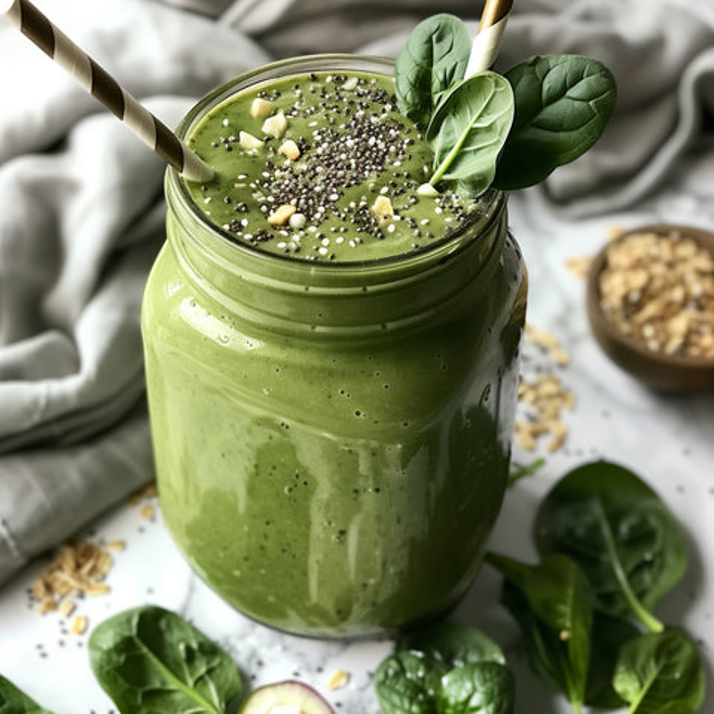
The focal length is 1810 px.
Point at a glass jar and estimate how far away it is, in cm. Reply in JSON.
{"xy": [330, 412], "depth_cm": 37.5}
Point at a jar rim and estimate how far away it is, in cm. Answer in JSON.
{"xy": [290, 262], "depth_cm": 35.6}
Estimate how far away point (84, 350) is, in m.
0.485
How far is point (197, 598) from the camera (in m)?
0.463
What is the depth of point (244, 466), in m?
0.394
